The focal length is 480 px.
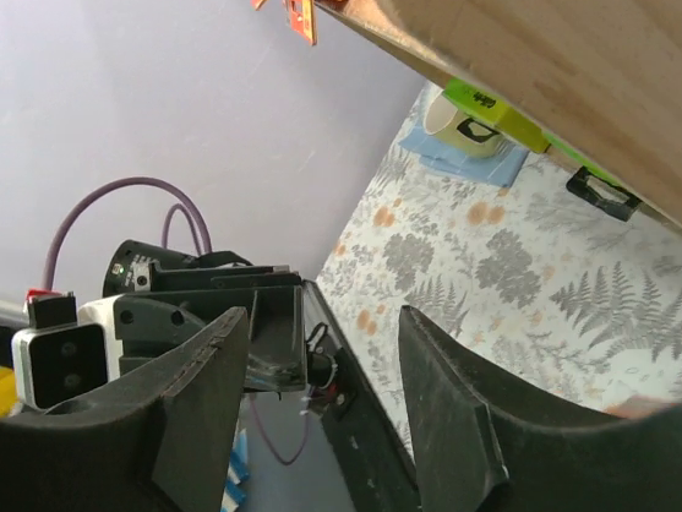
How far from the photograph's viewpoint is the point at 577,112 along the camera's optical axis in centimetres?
11.6

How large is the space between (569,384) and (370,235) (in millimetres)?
546

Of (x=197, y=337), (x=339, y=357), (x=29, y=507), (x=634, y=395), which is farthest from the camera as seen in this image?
(x=339, y=357)

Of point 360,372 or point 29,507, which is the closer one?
point 29,507

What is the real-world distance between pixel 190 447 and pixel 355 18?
0.614 feet

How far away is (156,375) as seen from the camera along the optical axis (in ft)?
0.289

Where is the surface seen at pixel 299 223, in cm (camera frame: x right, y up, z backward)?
(-9.8, 7.6, -112.6)

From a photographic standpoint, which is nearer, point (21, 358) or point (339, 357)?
point (21, 358)

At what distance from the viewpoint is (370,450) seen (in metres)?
0.773

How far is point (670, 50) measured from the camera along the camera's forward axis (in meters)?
0.114

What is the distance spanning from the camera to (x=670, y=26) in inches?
4.38

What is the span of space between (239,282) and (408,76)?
91.0cm

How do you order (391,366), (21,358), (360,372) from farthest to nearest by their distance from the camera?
(360,372) > (391,366) > (21,358)

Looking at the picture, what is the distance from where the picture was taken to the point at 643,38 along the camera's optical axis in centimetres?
11.1

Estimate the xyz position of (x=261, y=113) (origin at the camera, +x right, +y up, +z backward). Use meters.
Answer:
(-0.166, 0.297, -0.994)

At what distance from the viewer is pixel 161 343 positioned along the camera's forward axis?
246 mm

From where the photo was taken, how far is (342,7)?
22.5cm

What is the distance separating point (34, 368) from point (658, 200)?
0.931 feet

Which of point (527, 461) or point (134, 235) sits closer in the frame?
point (527, 461)

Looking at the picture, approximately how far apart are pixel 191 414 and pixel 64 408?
0.021 metres

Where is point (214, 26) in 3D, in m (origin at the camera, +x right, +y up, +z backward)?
(-0.240, 0.437, -0.900)

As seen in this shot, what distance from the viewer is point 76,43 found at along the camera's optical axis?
0.845 meters

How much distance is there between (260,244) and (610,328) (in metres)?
0.776
